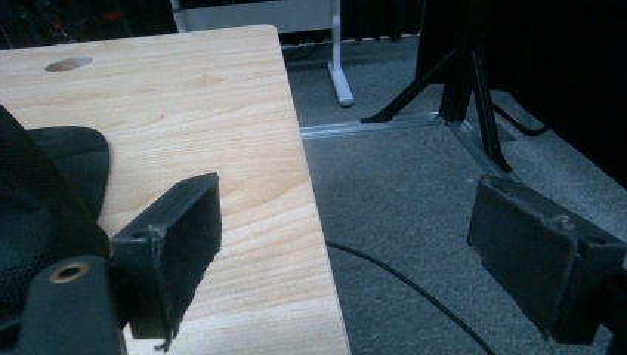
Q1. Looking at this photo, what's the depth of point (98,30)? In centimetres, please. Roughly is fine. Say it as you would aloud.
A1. one hundred seventy centimetres

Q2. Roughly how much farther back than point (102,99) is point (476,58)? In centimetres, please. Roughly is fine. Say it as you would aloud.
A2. eighty-two centimetres

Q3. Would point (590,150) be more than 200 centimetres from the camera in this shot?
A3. no

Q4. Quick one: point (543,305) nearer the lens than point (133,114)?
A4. yes

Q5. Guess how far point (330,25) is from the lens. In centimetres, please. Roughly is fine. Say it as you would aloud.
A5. one hundred sixty-four centimetres

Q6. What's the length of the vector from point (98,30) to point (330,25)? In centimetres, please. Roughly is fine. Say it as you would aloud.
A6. one hundred twenty-four centimetres

